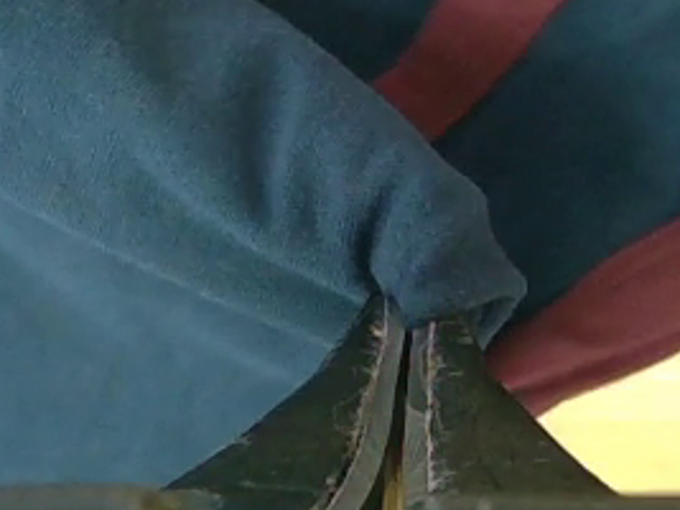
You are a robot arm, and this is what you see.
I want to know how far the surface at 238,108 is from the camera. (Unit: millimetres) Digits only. 165
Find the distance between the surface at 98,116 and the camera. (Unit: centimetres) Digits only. 16.9
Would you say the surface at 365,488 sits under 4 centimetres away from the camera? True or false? False.
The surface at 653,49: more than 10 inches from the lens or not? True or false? False.
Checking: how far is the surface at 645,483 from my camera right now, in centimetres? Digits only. 20.8
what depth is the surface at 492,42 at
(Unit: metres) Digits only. 0.187
